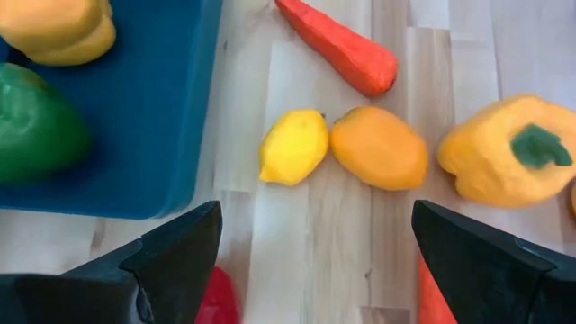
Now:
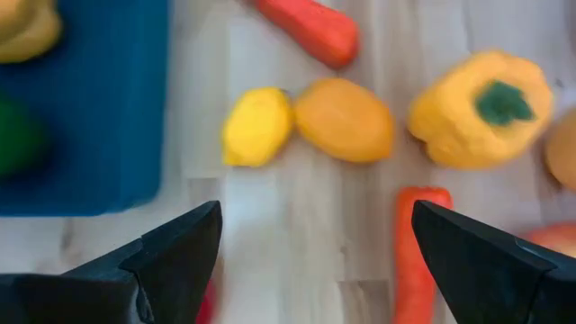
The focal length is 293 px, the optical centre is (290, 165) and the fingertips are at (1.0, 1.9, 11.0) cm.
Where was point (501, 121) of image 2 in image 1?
[536, 163]
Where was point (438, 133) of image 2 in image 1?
[472, 169]
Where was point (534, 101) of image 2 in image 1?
[570, 147]
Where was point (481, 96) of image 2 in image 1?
[517, 138]
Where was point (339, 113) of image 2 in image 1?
[376, 140]
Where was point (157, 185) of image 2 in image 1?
[191, 195]
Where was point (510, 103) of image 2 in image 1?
[546, 147]
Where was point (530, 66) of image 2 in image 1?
[567, 113]
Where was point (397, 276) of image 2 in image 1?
[420, 307]
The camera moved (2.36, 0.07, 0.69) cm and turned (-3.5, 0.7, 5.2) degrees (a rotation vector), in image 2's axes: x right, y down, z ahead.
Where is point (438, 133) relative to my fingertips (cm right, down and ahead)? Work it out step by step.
Same point in image 1: (472, 169)
Lens distortion: small
Without the rotation = (472, 169) rotated by (3.5, -0.7, -5.2) degrees = (466, 135)
Disparity in x = 466 - 438 = 28 px
Pixels from centre = 466 - 290 = 176 px
Depth = (focal length * move right - pixels from centre * move ahead) / disparity = (293 * 2.36 - 176 * 0.69) / 28 = (691.48 - 121.44) / 28 = 570.04 / 28 = 20.4 cm
Right of the camera = (x - centre x) * depth / focal length = (438 - 290) * 20.4 / 293 = 10.3 cm
Down from the camera = (y - centre y) * depth / focal length = (133 - 165) * 20.4 / 293 = -2.2 cm
From the fingertips = (right, down, depth) - fingertips = (10.3, -2.2, 20.4) - (1.0, 1.9, 11.0) = (9.3, -4.1, 9.4) cm
If I closed now, would that point be between the fingertips? no
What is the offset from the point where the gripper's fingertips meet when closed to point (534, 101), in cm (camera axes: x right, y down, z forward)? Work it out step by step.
Same point in image 1: (570, 147)
Lens distortion: small
Without the rotation = (570, 147) rotated by (3.5, -0.7, -5.2) degrees = (562, 104)
Disparity in x = 562 - 534 = 28 px
Pixels from centre = 562 - 290 = 272 px
Depth = (focal length * move right - pixels from centre * move ahead) / disparity = (293 * 2.36 - 272 * 0.69) / 28 = (691.48 - 187.68) / 28 = 503.8 / 28 = 18.0 cm
Right of the camera ≈ 15.2 cm
Down from the camera ≈ -4.0 cm
From the fingertips = (right, down, depth) - fingertips = (15.2, -4.0, 18.0) - (1.0, 1.9, 11.0) = (14.2, -5.9, 7.0) cm
If I closed now, would that point be between the fingertips? no
